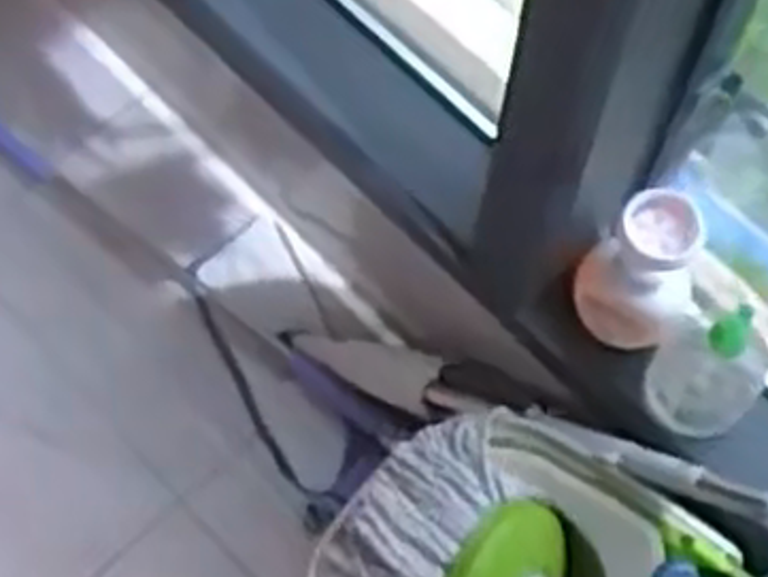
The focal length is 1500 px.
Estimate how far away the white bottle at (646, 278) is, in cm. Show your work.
Endpoints: (639, 192), (639, 351)
Actual span: about 12.6 cm
Span in pixels = 351 - 192 = 159 px
Distance = focal length * actual span / span in pixels = 1500 * 12.6 / 159 = 118.9 cm
